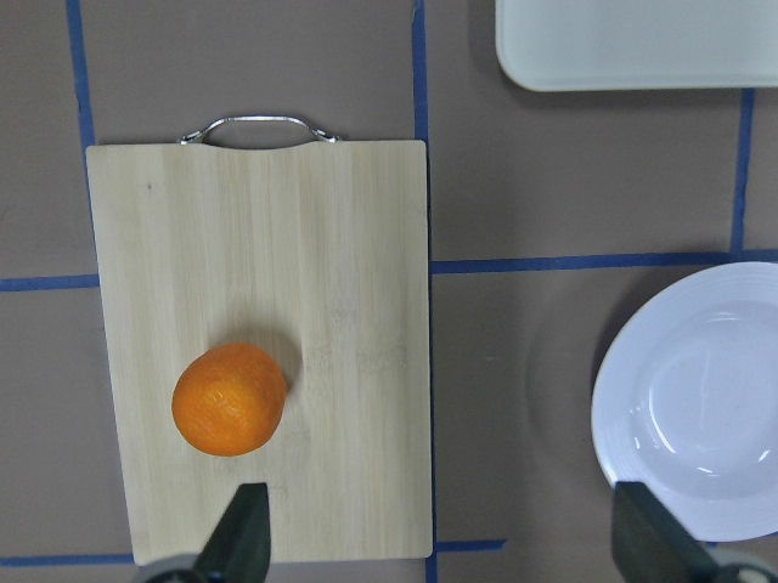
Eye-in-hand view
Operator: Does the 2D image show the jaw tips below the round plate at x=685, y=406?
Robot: yes
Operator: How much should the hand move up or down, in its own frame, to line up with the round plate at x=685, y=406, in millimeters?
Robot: down by 51
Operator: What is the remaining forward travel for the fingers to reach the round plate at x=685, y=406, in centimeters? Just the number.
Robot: 24.5
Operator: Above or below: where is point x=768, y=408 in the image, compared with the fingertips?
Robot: above
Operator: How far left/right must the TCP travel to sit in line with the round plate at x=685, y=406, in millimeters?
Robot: right by 201
